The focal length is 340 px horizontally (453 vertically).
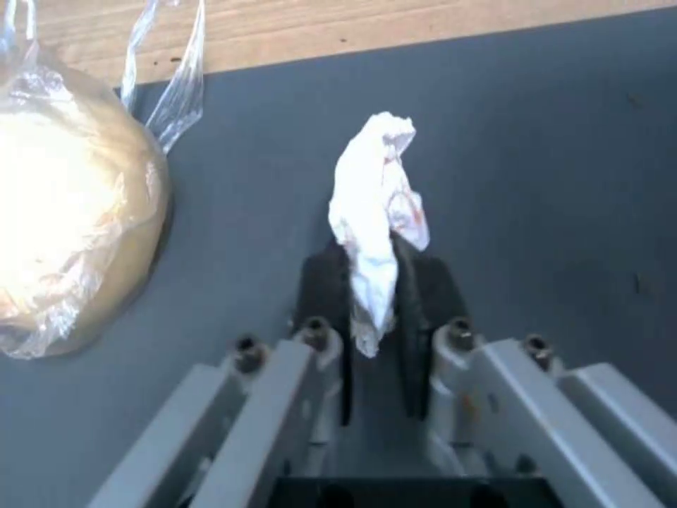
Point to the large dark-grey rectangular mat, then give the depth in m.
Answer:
(528, 176), 0.145 m

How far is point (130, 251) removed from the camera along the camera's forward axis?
0.120 meters

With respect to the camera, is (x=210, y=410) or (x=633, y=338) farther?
(x=633, y=338)

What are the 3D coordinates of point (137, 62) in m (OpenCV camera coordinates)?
(-0.126, -0.088, 0.211)

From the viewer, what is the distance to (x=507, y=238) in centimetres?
13.4

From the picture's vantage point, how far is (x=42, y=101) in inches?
4.53

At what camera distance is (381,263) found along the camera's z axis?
0.113 metres

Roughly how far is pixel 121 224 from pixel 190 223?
0.037 m

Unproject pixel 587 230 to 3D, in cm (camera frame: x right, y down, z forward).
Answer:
(9.6, -0.6, 13.2)

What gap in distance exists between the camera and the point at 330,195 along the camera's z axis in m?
0.151

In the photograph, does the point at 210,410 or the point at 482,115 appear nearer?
the point at 210,410

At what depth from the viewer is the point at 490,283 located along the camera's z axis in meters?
0.127

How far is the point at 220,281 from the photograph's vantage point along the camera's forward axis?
0.139 metres

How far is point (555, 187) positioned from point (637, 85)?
0.066 m

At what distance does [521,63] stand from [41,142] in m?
0.204

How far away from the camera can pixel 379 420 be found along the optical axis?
0.113 meters

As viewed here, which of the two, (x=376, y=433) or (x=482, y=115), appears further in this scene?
(x=482, y=115)

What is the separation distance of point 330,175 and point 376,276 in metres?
0.056
